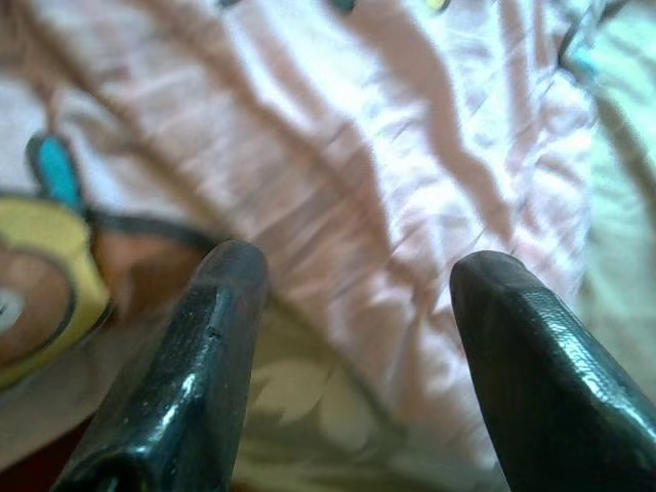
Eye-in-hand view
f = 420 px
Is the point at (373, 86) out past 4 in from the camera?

yep

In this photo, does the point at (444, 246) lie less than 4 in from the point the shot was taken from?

nope

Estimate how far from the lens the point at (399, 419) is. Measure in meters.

0.205 m

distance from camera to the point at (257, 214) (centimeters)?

18.8 cm

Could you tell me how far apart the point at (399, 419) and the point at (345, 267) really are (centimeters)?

8.1 cm

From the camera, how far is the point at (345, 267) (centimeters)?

19.8 cm

